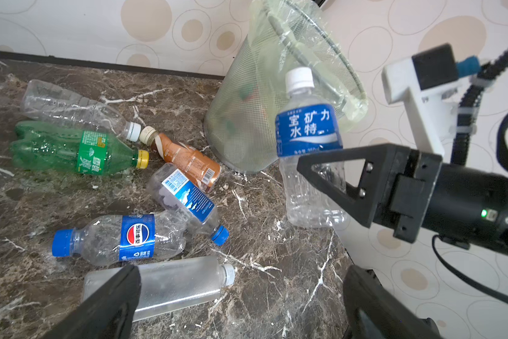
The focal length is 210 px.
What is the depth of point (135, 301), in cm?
9.1
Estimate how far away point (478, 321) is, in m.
0.499
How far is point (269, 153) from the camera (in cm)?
44.8
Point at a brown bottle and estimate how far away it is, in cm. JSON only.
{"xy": [201, 169], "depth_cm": 38.3}
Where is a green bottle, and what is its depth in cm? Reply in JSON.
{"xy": [48, 146], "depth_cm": 26.9}
